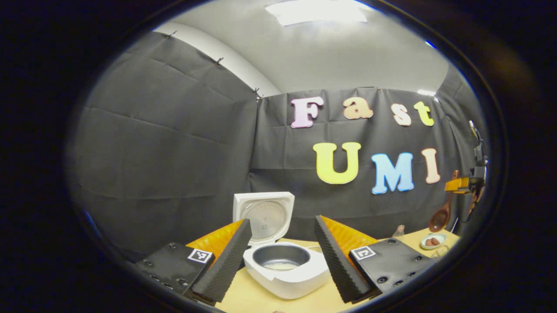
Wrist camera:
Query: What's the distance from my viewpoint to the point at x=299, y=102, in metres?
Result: 1.202 metres
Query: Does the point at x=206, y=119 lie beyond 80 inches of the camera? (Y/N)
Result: N
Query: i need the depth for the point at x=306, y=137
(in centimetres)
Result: 107.2 centimetres
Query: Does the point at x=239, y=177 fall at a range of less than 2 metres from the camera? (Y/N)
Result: Y
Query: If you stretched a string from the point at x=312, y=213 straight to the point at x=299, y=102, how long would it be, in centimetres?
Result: 108.0 centimetres
